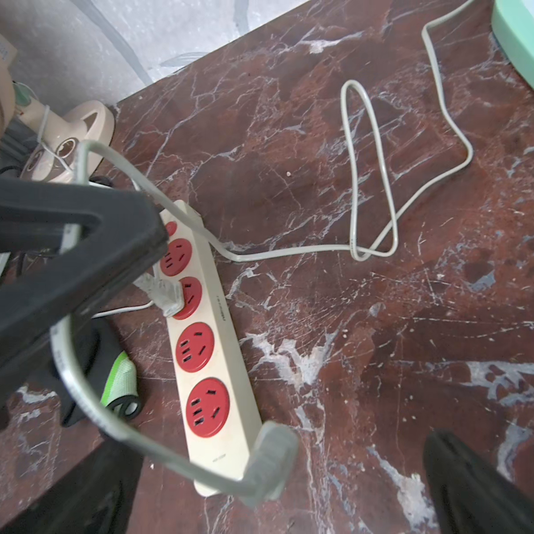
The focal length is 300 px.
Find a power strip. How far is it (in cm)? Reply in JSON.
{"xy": [220, 414], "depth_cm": 20.7}
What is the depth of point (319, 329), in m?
0.233
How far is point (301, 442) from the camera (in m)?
0.208
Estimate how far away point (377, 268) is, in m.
0.231
